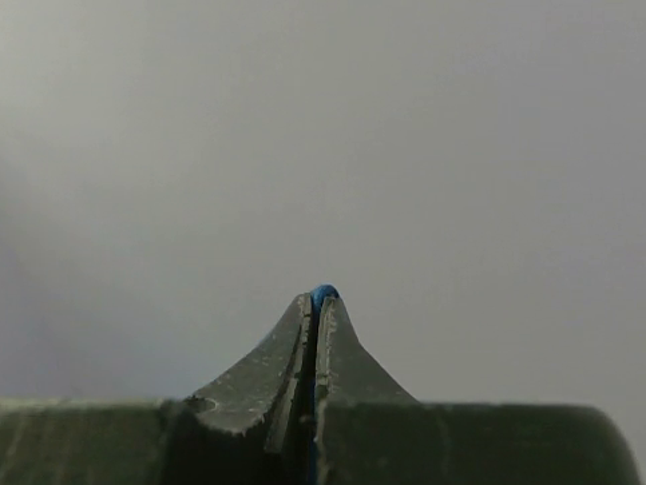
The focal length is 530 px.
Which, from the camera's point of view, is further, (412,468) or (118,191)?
(118,191)

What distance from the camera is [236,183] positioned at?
82.6 centimetres

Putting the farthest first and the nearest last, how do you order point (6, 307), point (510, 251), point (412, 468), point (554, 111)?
1. point (6, 307)
2. point (510, 251)
3. point (554, 111)
4. point (412, 468)

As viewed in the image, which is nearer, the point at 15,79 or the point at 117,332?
the point at 15,79

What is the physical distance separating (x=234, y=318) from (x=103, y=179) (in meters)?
0.329

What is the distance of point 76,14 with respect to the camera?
80.3 cm

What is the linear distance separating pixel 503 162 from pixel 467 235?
0.377 ft

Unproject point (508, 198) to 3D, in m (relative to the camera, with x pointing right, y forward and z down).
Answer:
(0.249, 0.697, -0.059)

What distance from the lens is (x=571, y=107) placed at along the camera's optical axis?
0.629 m

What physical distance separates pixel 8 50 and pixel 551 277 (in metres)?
0.921

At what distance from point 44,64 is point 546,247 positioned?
825mm

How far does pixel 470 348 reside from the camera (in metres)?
0.800

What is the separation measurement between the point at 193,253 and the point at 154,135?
8.06 inches

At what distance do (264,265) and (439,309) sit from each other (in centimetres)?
28.9

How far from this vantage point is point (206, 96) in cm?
79.0

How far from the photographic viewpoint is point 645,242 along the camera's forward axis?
0.657m

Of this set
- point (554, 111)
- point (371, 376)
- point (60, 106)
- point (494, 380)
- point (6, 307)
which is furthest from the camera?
point (6, 307)

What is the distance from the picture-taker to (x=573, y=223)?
680mm

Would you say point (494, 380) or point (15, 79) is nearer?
point (494, 380)

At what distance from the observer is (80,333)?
1.082m

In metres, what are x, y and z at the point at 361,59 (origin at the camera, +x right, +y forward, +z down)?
(0.052, 0.692, -0.242)

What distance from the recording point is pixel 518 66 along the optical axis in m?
0.633

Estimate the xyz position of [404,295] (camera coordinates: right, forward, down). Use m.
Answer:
(0.126, 0.804, 0.082)
